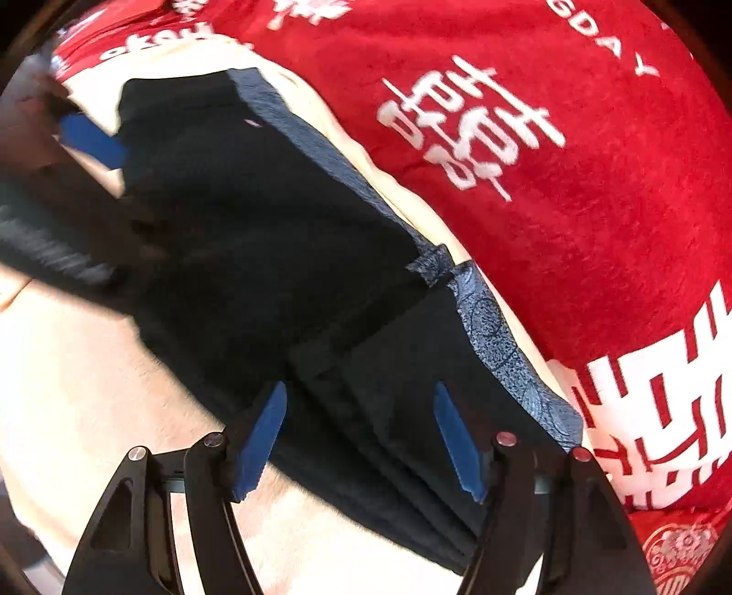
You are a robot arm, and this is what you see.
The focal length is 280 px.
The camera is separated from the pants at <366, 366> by 15.3 cm.
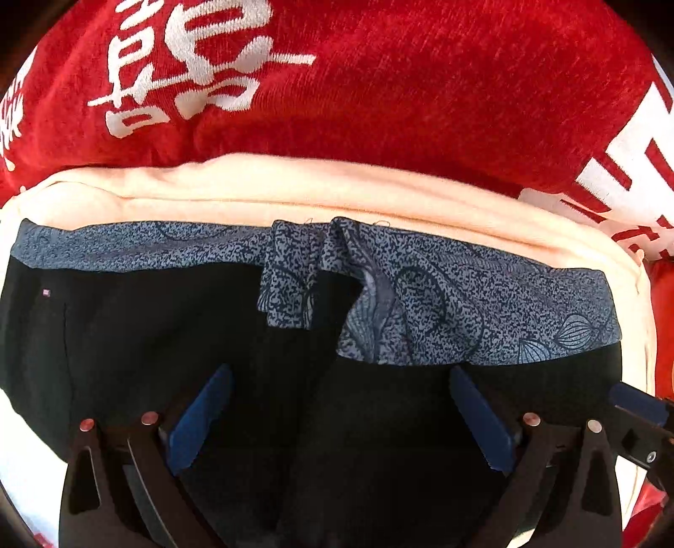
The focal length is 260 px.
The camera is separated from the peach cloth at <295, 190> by 15.3 cm.
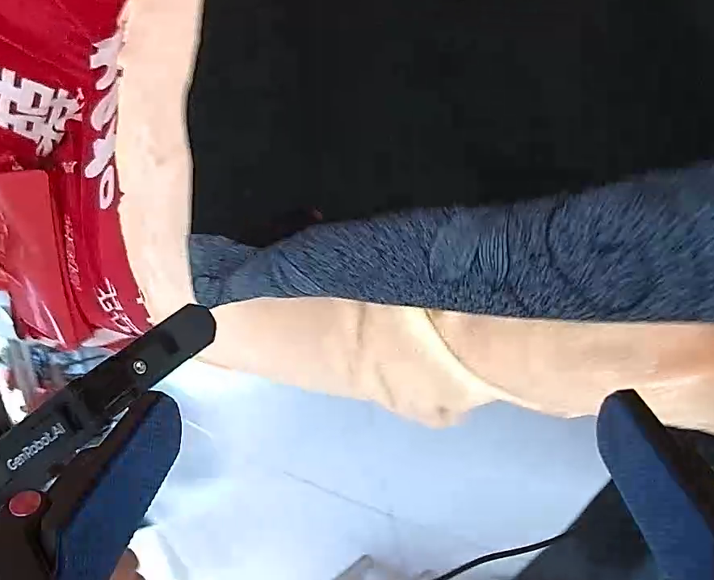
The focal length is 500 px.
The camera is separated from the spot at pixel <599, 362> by 20.2 cm.
